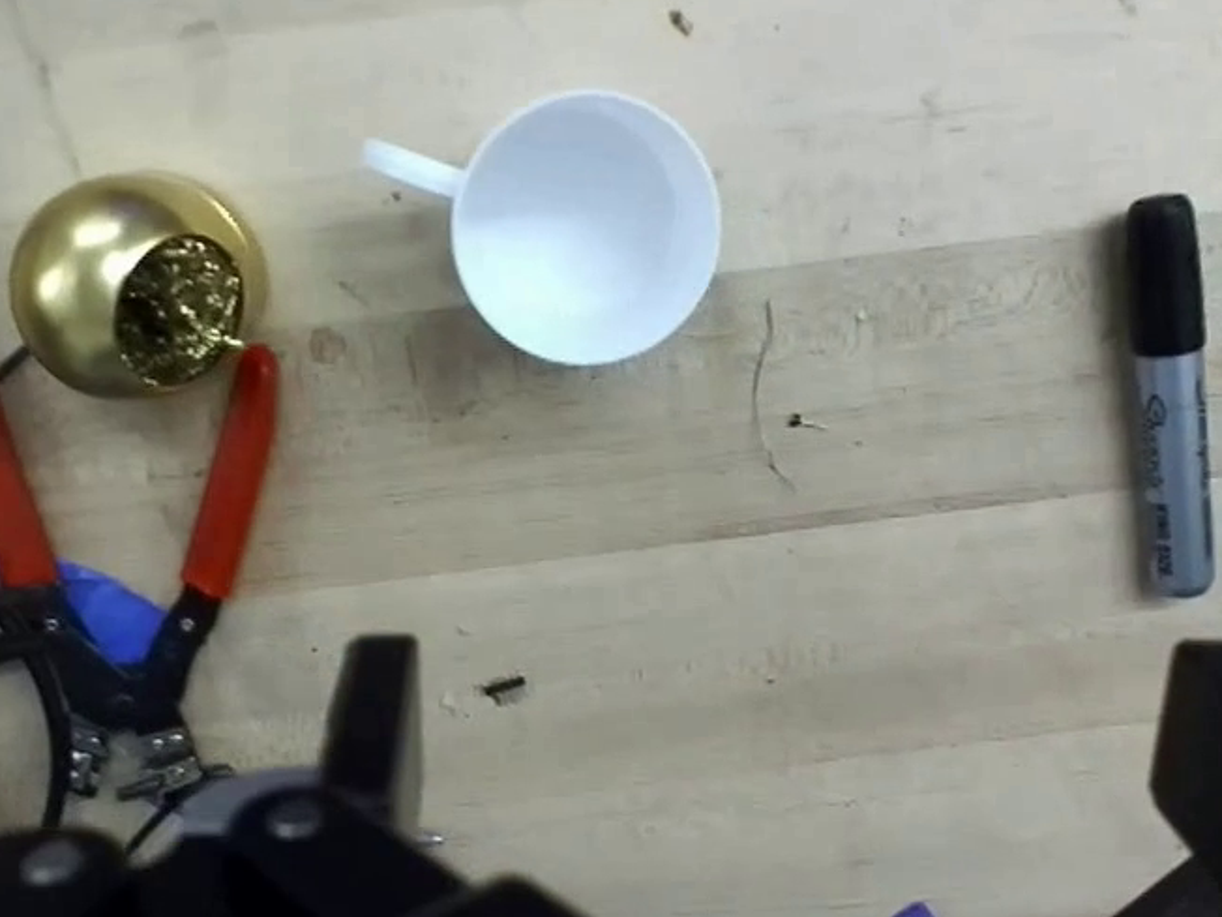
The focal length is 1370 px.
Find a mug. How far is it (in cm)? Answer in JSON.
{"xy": [583, 225], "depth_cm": 37.9}
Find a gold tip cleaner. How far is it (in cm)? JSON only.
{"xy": [134, 284], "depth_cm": 39.0}
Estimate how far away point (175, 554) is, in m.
0.478
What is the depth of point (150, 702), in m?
0.479
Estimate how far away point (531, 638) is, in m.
0.490
